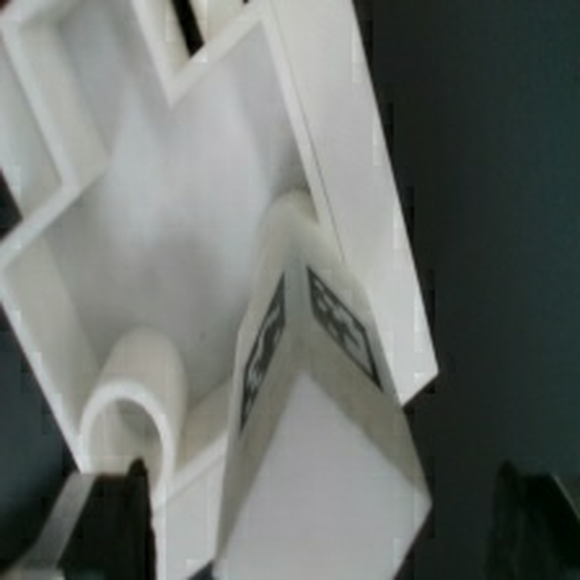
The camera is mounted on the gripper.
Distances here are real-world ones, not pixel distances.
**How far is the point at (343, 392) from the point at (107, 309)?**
About 12.1 centimeters.

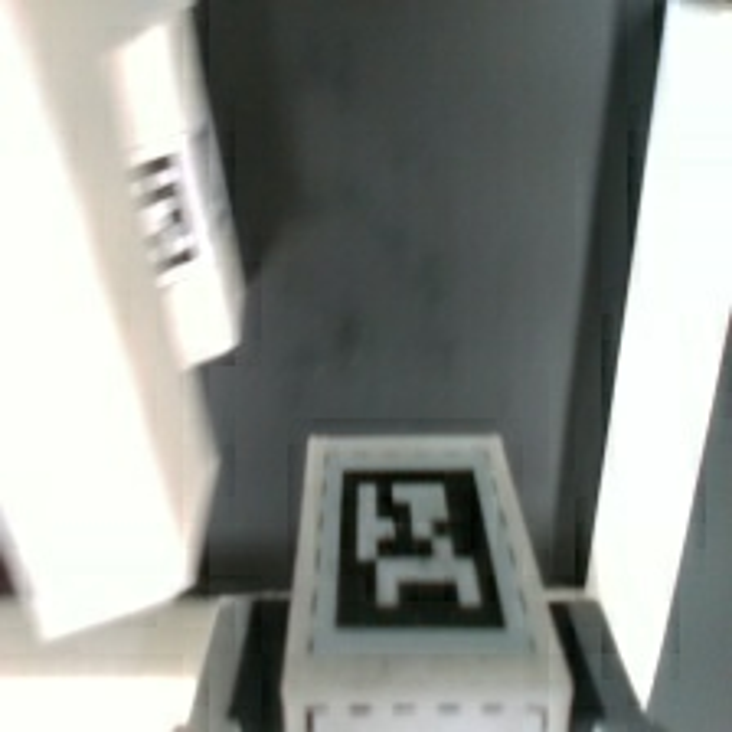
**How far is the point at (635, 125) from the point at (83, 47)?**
About 18.0 centimeters.

